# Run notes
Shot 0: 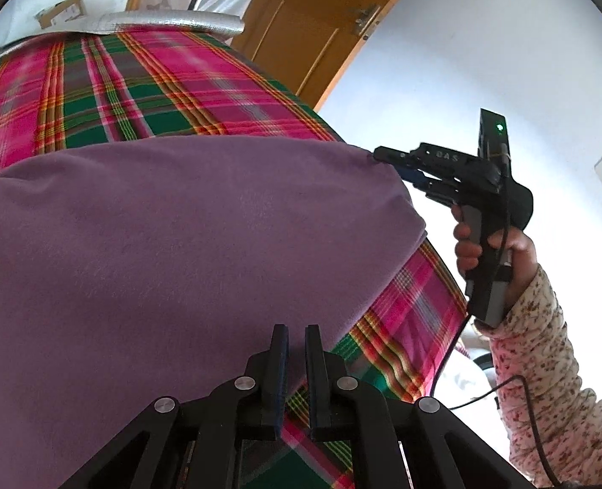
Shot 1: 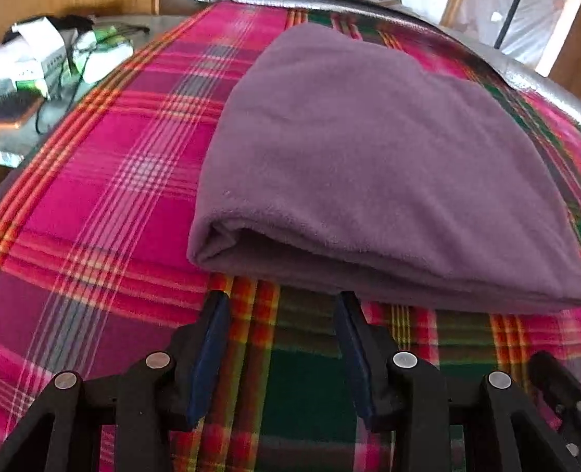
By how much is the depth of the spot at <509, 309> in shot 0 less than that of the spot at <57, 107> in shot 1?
0.179 m.
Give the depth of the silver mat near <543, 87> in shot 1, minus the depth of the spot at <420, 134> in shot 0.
-0.643 m.
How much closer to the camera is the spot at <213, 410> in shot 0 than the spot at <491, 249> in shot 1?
0.058 m.
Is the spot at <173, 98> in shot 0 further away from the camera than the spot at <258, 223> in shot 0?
Yes.
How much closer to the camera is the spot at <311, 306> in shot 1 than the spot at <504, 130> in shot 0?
0.056 m.
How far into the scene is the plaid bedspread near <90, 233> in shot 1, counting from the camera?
0.135 m.
